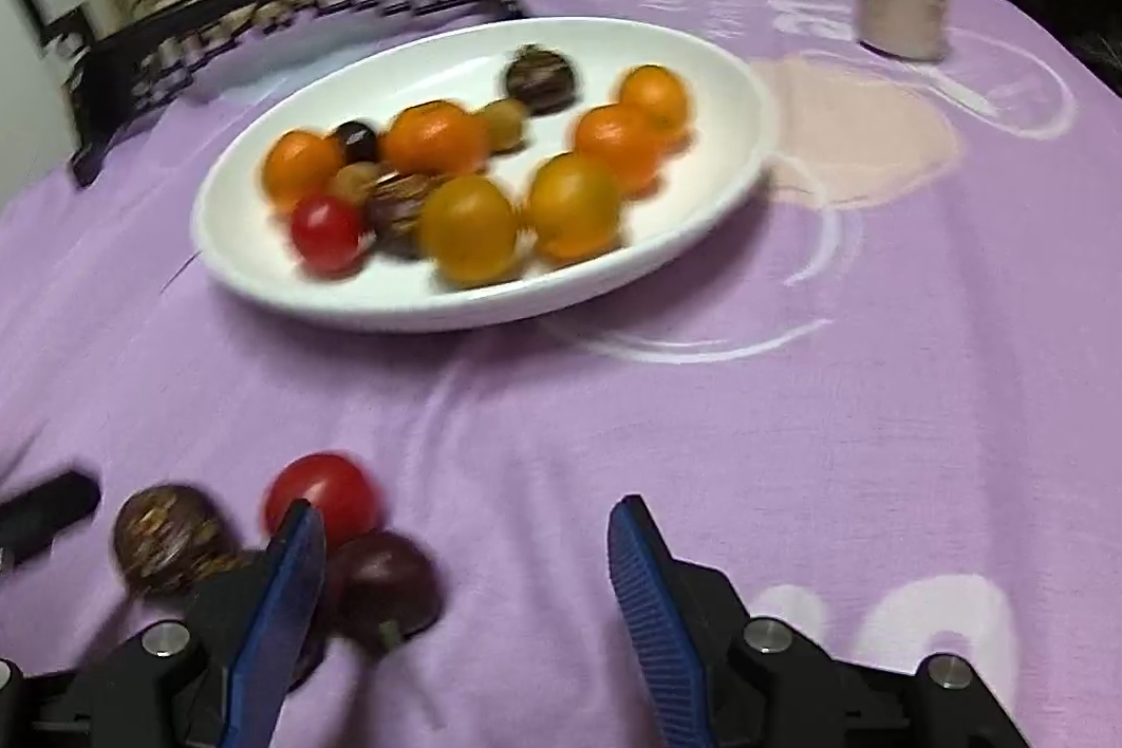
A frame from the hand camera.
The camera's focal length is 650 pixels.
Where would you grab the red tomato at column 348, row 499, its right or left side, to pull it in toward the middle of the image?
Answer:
right
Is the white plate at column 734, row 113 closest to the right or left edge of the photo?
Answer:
right
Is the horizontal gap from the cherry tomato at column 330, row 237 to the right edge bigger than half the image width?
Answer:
yes
